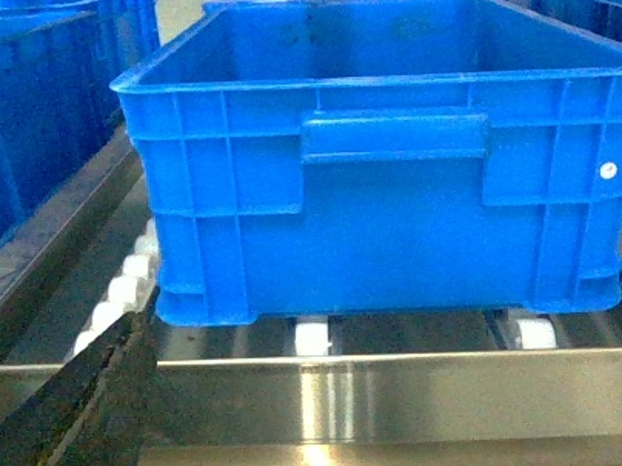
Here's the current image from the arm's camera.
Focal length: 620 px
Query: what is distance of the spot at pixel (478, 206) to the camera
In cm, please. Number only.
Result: 37.6
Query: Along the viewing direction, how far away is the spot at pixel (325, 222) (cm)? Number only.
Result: 38.1
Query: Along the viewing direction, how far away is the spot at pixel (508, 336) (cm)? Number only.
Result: 41.9
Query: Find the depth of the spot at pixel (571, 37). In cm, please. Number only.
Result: 46.0
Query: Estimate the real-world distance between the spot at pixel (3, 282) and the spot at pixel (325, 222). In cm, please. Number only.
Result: 25.0
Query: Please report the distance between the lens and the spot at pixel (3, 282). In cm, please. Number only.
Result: 45.6
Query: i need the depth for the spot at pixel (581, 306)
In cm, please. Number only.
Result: 40.4
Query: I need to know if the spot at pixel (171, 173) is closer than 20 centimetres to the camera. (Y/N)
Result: N
